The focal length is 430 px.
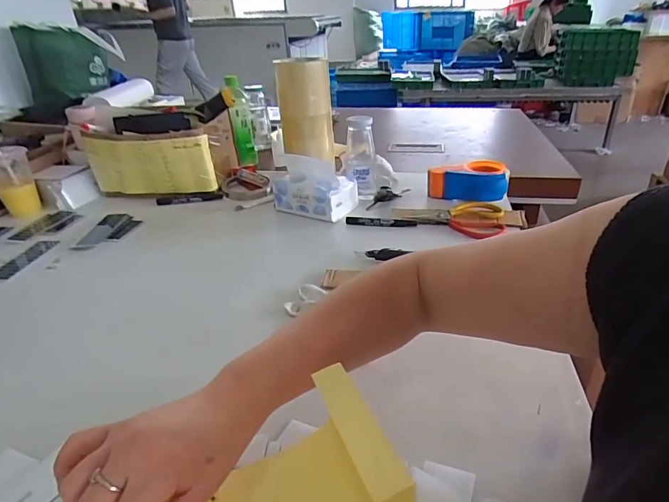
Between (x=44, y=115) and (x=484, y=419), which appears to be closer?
(x=484, y=419)

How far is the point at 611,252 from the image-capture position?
0.25 m

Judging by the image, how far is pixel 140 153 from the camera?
88.0cm

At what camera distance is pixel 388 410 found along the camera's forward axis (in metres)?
0.41

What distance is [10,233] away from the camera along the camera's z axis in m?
0.83

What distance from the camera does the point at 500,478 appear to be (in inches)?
13.59

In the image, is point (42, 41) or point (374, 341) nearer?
point (374, 341)

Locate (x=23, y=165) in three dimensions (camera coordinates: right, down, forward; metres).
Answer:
(-0.591, -0.161, 0.889)

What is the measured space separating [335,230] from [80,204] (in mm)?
553

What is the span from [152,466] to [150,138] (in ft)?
2.46

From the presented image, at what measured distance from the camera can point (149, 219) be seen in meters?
0.87

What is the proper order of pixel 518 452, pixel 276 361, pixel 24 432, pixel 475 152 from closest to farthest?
pixel 276 361 < pixel 518 452 < pixel 24 432 < pixel 475 152

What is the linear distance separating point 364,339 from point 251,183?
686 millimetres

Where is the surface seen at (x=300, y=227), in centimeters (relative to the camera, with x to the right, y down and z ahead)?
(-6.1, -4.3, 81.0)

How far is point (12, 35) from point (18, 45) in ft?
0.08

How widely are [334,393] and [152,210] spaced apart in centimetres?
71.4

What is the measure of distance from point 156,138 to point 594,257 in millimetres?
822

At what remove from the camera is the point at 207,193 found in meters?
0.93

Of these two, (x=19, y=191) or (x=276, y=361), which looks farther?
(x=19, y=191)

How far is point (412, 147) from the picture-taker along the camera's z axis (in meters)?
1.21

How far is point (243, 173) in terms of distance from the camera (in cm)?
100.0

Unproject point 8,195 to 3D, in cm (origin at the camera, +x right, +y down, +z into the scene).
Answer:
(-61.9, -10.4, 88.9)

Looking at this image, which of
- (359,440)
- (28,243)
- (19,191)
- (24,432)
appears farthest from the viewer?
(19,191)
